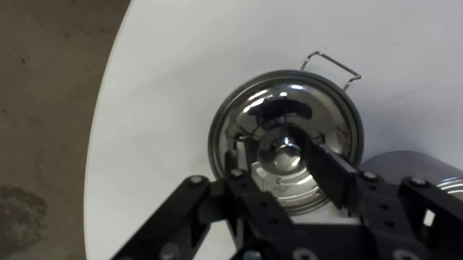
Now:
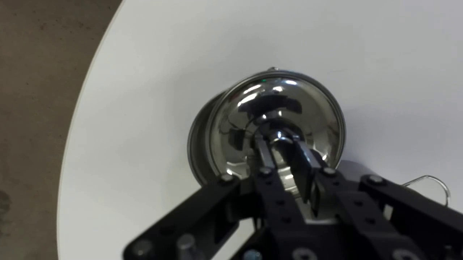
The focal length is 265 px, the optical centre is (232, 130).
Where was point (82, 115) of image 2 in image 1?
[102, 112]
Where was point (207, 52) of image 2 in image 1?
[235, 32]
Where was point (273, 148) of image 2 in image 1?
moved
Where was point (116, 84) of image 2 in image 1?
[137, 76]
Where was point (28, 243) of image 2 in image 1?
[64, 246]
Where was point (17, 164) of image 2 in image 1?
[51, 170]
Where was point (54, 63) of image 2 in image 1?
[79, 69]
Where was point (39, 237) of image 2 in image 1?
[75, 240]
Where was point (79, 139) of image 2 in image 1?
[101, 139]
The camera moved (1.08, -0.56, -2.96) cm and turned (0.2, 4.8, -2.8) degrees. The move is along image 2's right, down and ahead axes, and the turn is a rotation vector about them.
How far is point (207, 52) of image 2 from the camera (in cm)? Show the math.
Match in image 1: (235, 32)
Lens distortion: small
Without the rotation = (235, 32) rotated by (-0.2, -4.8, 2.8) degrees = (218, 33)
Disparity in y = 33 - 52 = -19 px
Pixels from centre = 33 - 130 = -97 px
Depth = (focal length * move down - pixels from centre * move ahead) / disparity = (265 * (-0.56) - (-97) * (-2.96)) / (-19) = (-148.4 - 287.12) / (-19) = -435.52 / (-19) = 22.9 cm
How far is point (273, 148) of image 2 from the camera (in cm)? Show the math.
Match in image 1: it moved, so can't triangulate
Depth ≈ 17.1 cm
